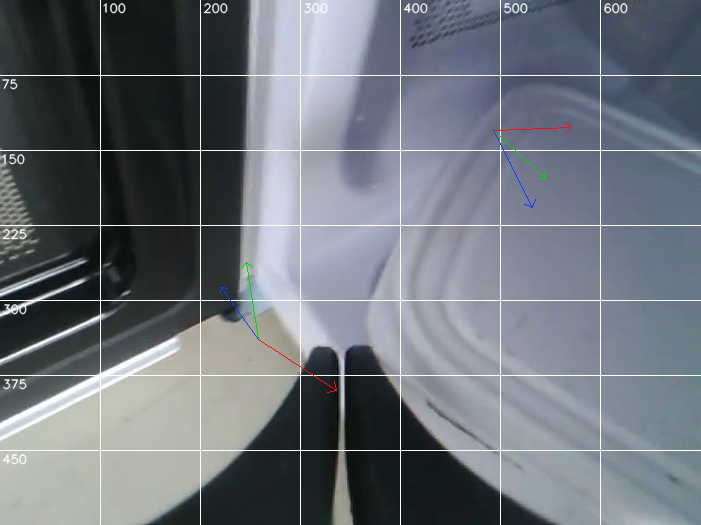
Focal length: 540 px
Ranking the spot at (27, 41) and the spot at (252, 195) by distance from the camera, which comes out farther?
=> The spot at (252, 195).
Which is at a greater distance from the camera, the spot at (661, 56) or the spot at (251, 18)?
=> It's the spot at (661, 56).
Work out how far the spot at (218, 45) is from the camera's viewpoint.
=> Looks like 138 mm.
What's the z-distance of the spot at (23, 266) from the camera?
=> Around 170 mm.
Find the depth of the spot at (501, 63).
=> About 252 mm from the camera.
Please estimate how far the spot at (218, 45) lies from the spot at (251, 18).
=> It's about 11 mm.
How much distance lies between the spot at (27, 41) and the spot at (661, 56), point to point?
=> Around 306 mm.
